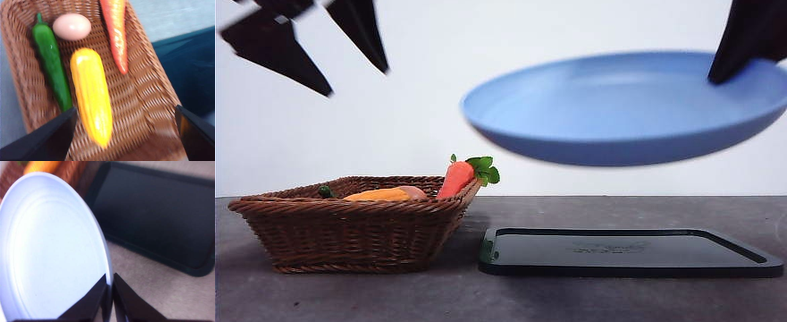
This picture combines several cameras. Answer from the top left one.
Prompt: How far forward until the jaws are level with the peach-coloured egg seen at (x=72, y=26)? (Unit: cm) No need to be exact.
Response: Estimated 18cm.

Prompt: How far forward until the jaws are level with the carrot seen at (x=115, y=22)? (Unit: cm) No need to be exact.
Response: Estimated 19cm.

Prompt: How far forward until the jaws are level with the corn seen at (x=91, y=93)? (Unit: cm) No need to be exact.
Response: Estimated 11cm.

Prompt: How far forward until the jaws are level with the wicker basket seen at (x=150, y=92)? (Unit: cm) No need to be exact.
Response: Estimated 15cm.

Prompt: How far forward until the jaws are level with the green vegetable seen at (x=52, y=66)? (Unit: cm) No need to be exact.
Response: Estimated 14cm.

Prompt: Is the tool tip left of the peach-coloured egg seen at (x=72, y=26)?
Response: no

